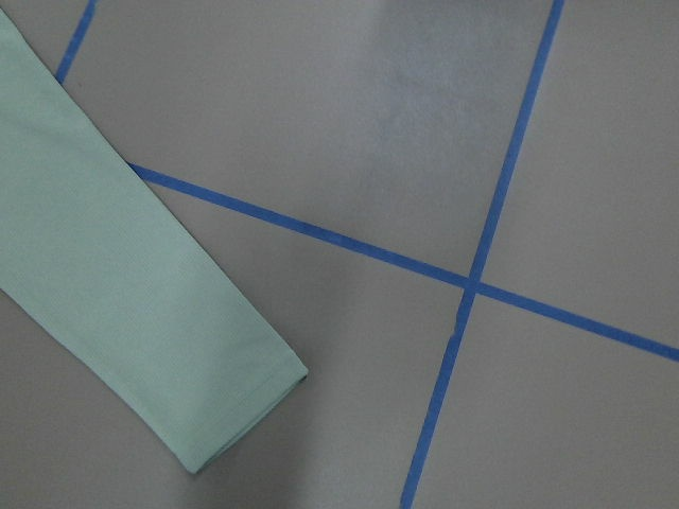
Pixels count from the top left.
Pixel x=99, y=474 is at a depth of 387 mm.
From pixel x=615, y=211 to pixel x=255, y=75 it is 333 mm.
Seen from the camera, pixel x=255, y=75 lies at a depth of 434 mm.
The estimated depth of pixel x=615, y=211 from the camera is 417 mm.
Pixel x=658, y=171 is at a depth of 422 mm.
